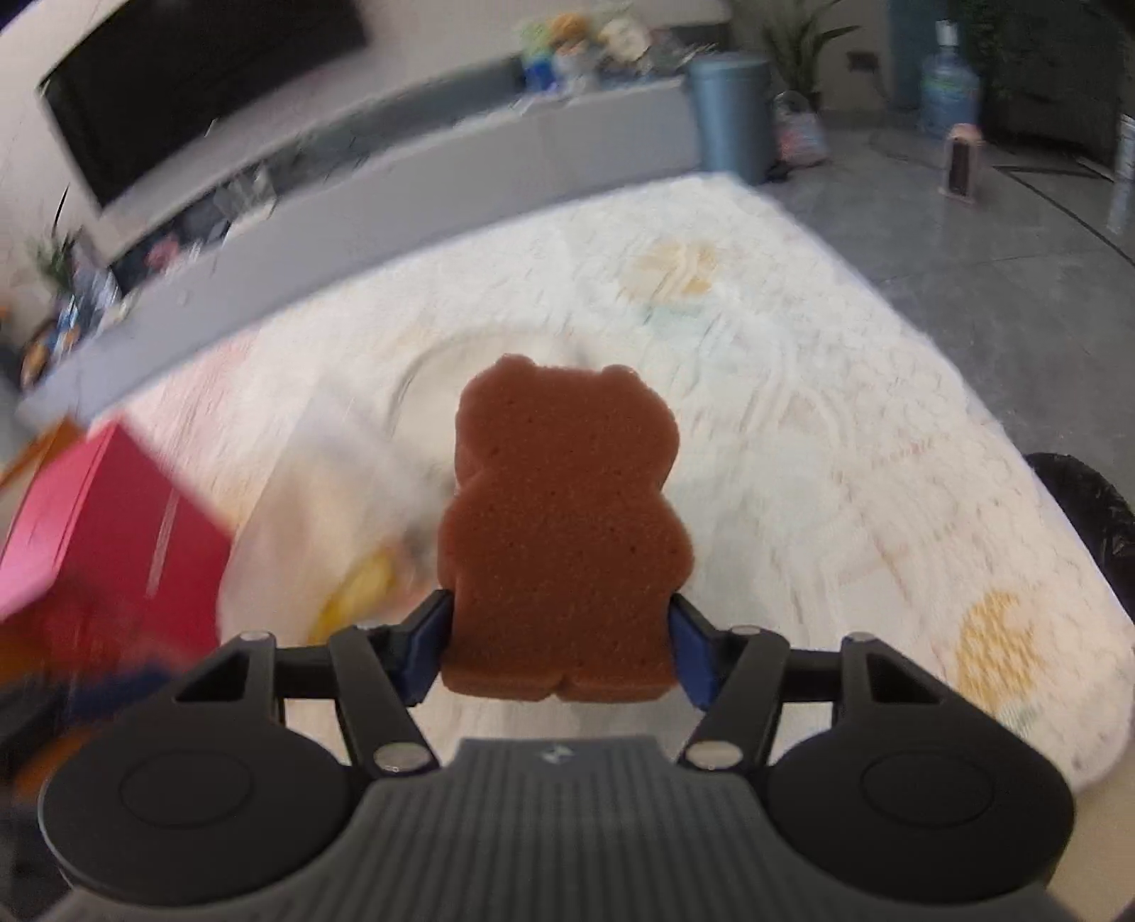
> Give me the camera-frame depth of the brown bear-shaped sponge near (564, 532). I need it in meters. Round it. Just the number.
0.12
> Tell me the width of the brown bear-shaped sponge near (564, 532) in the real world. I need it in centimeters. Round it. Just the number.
6
